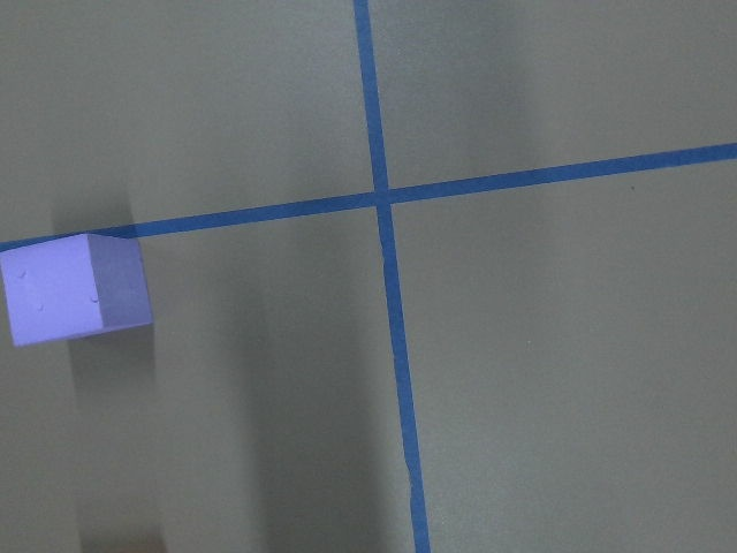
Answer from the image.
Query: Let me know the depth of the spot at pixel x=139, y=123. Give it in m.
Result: Maybe 0.397 metres.
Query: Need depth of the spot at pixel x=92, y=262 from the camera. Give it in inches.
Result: Approximately 13.1 inches.
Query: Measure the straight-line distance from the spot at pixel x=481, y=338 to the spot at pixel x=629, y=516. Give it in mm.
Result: That's roughly 151 millimetres.
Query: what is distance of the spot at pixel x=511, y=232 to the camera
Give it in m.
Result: Roughly 0.364 metres from the viewpoint.
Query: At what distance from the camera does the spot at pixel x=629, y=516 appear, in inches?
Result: The camera is 13.8 inches from the spot at pixel x=629, y=516.
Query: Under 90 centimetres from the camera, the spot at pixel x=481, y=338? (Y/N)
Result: Y
